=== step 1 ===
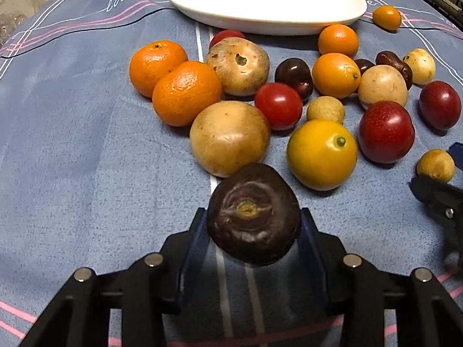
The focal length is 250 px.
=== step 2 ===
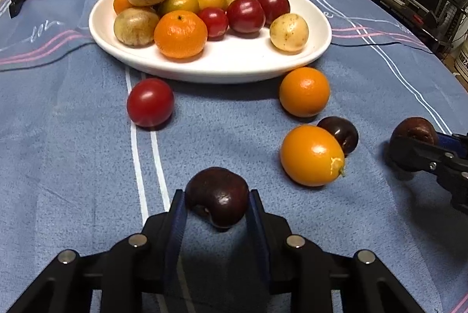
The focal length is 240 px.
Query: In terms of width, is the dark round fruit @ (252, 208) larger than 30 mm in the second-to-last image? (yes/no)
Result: Yes
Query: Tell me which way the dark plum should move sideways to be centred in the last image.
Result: Left
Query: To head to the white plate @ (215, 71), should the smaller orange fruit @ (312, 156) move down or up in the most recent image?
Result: Up
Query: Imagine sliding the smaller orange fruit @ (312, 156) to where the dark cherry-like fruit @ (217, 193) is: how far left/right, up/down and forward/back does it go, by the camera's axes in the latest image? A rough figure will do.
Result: 50 mm to the left, 15 mm down, 15 mm back
